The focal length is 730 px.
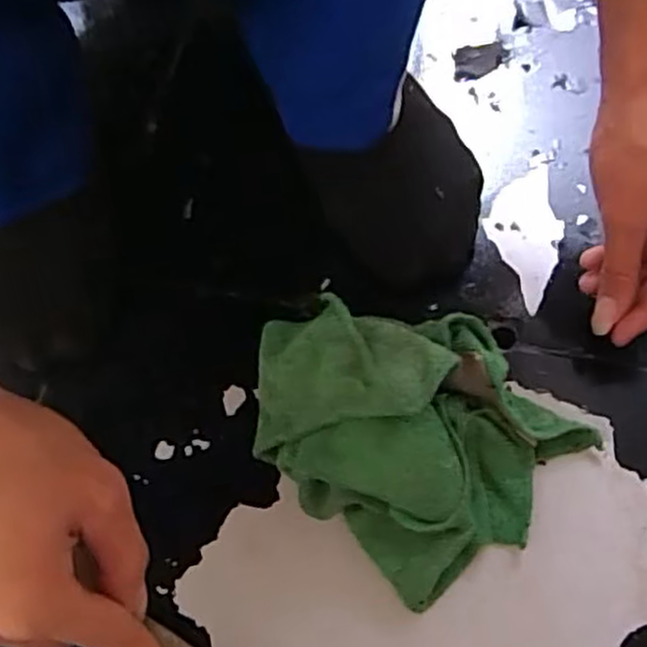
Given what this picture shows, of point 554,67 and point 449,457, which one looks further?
point 554,67

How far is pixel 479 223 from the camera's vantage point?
481 mm

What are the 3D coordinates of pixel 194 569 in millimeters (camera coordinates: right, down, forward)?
(-68, 132, 384)

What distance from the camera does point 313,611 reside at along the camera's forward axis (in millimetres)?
372

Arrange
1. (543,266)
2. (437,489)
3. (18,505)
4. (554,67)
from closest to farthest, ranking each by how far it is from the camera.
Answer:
(18,505) < (437,489) < (543,266) < (554,67)

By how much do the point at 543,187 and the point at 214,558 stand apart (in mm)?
317

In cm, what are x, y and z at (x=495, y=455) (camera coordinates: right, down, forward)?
(9.4, 7.3, 39.0)

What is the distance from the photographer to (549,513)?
384mm

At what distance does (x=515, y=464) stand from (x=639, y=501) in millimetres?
72

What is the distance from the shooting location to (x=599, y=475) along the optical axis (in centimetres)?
39.1

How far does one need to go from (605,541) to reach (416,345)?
149 millimetres

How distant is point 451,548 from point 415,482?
40 millimetres

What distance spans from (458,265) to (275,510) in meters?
0.193

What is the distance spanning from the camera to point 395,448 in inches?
13.75

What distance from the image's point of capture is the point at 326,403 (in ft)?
1.178

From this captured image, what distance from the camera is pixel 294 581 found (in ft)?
1.246

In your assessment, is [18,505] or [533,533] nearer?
[18,505]

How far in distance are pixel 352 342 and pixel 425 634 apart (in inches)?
6.13

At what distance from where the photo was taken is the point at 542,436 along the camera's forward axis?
0.397m

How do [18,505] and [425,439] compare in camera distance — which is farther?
[425,439]

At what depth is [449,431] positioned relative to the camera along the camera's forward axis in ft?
1.207

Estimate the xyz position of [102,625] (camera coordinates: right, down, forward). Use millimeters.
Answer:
(-85, 117, 280)

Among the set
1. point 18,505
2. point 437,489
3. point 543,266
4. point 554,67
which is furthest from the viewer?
point 554,67
